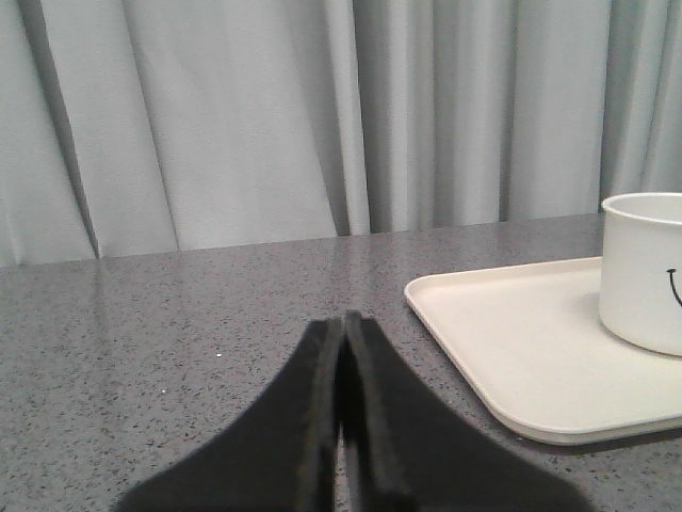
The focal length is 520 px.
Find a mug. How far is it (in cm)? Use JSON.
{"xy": [644, 267], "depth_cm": 31.5}
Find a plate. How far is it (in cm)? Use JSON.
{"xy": [501, 331], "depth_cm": 37.0}
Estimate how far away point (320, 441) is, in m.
0.070
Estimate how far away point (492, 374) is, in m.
0.316
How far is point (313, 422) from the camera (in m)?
0.070
